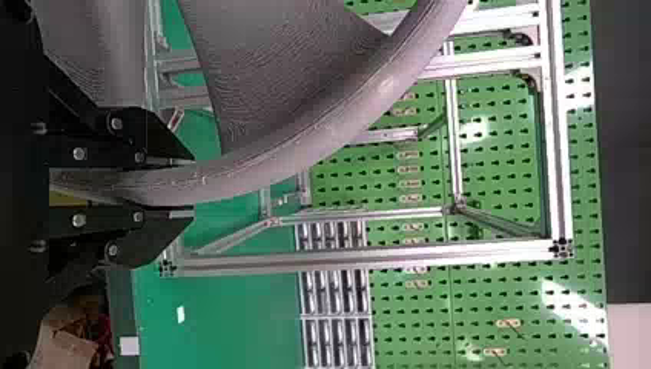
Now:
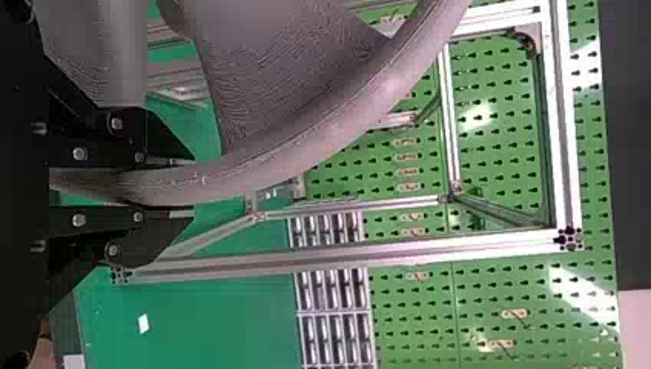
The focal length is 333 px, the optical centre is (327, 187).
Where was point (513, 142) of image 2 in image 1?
[511, 158]
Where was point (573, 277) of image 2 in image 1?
[565, 289]
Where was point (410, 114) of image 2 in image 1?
[414, 129]
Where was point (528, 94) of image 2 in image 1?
[526, 115]
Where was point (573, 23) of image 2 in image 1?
[568, 50]
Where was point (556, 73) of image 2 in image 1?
[553, 108]
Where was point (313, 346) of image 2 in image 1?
[315, 349]
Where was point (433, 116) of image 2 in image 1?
[436, 131]
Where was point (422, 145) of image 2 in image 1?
[425, 158]
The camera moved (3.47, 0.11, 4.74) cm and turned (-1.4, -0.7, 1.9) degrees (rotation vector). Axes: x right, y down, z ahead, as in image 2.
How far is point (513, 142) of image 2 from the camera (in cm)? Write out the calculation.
Same point in image 1: (511, 158)
Lens distortion: small
Corrected for the turn = (511, 158) rotated by (1.4, 0.7, -1.9) degrees = (516, 143)
Disparity in x = 516 - 513 = 3 px, too small to triangulate
Estimated depth ~ 105.2 cm
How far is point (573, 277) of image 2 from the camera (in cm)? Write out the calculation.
Same point in image 1: (565, 289)
Lens distortion: small
Corrected for the turn = (565, 289) rotated by (1.4, 0.7, -1.9) degrees = (573, 273)
Disparity in y = 273 - 277 = -4 px, too small to triangulate
Estimated depth ~ 105.2 cm
